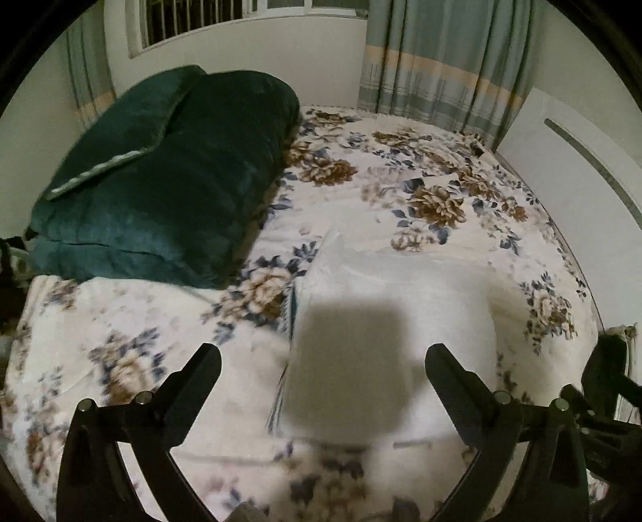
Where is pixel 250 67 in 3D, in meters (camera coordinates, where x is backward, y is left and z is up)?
(-0.888, 0.373, 1.047)

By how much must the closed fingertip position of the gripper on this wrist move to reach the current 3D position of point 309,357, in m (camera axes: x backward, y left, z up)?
(-0.101, 0.013, -0.048)

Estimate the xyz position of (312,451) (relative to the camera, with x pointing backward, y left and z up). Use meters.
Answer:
(-0.256, 0.015, -0.229)

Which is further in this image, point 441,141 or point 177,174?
point 441,141

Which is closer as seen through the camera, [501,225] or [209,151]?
[209,151]

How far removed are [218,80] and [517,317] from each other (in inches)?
39.84

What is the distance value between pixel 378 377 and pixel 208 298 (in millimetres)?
293

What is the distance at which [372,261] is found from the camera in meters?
0.30

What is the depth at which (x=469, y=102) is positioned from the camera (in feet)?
2.83

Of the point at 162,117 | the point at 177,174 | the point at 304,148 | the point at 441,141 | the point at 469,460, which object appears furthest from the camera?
the point at 441,141

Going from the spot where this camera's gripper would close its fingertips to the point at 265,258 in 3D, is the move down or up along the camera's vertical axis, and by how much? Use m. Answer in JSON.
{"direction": "up", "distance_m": 0.061}

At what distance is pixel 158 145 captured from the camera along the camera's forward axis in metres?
0.36

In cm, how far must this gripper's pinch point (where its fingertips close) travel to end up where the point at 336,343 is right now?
11.5

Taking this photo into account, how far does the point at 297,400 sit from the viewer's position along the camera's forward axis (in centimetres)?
21.2

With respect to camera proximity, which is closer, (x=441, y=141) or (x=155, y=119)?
(x=155, y=119)

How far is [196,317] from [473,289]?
0.41m

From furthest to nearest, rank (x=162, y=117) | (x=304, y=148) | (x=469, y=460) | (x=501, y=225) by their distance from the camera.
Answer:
(x=304, y=148) → (x=501, y=225) → (x=162, y=117) → (x=469, y=460)

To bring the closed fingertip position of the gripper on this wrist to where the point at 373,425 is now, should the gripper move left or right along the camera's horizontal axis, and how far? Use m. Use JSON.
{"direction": "right", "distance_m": 0.050}

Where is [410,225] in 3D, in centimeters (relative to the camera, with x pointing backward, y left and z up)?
(-48.5, -18.0, 9.8)

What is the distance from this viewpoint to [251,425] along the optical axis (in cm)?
27.1

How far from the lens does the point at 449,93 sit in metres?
0.88

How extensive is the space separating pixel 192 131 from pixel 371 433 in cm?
57.6

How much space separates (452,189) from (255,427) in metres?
0.68

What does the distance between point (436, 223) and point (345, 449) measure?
18.36 inches

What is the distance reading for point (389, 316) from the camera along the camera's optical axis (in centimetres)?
25.8

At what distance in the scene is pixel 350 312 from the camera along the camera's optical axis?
25.5 cm

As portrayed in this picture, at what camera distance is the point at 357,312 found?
256 millimetres
